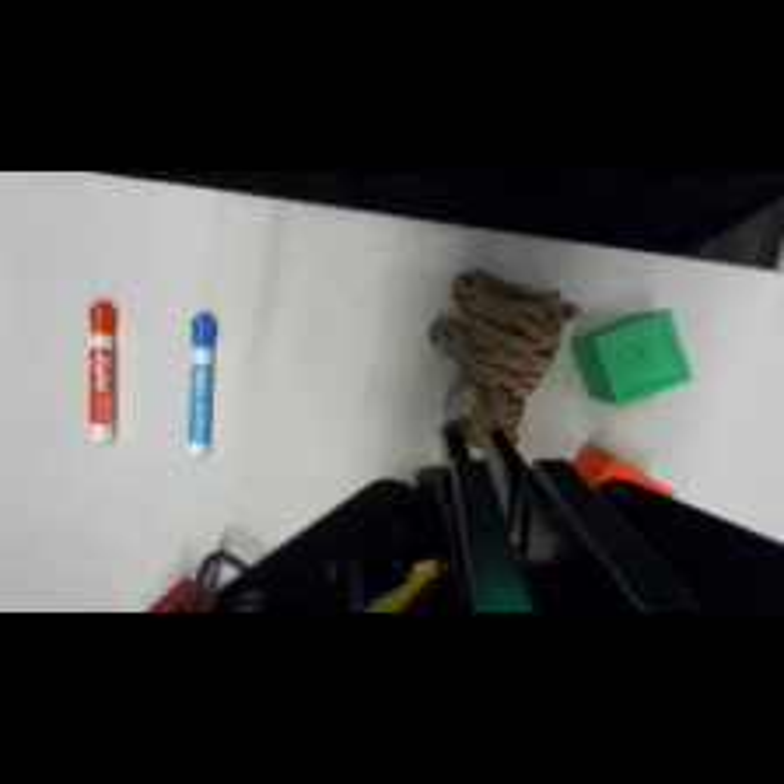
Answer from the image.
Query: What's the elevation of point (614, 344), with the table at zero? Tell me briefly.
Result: It's 4.7 centimeters up.
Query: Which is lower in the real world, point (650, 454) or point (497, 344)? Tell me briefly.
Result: Point (650, 454) is lower.
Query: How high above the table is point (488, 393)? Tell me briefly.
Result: Its height is 4.4 centimeters.
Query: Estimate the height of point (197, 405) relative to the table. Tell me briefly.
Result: Its height is 1.6 centimeters.
